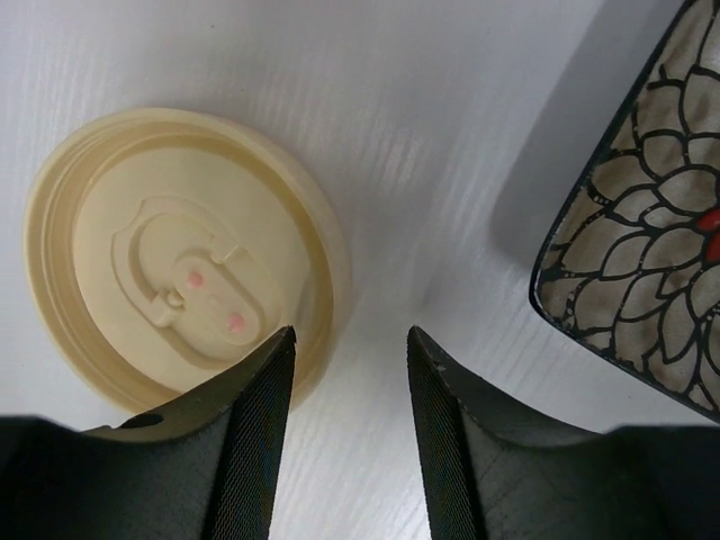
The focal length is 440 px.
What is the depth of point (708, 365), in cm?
12.5
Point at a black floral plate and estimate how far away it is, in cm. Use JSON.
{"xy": [626, 272], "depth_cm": 12.3}
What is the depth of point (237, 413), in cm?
8.0
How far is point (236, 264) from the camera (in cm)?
15.7
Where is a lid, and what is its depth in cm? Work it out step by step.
Location: (181, 239)
Edge pixels: (27, 266), (345, 250)
Size in pixels = √((345 - 27)² + (266 - 250)²) = 318 px
True size ≈ 11.5 cm
Depth = focal length · true size / size in pixels = 440 · 11.5 / 318 = 15.9 cm
